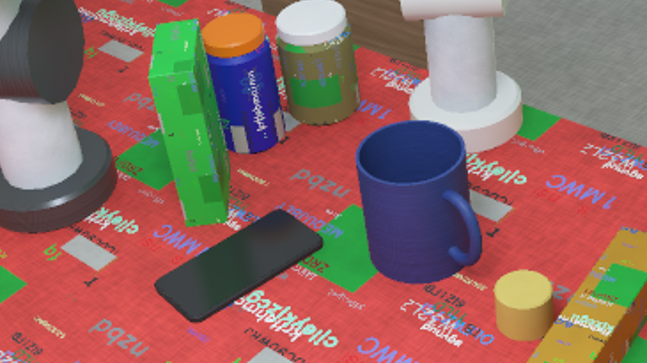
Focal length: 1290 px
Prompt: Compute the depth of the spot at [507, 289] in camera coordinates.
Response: about 102.8 cm

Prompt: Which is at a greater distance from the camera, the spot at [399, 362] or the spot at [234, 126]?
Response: the spot at [234, 126]

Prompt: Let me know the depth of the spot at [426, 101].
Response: about 125.1 cm

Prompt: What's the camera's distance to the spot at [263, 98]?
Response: about 124.2 cm

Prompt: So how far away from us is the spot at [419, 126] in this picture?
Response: about 110.7 cm

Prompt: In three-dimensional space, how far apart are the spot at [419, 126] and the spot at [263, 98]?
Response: about 19.7 cm

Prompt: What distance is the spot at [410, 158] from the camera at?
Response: about 112.8 cm

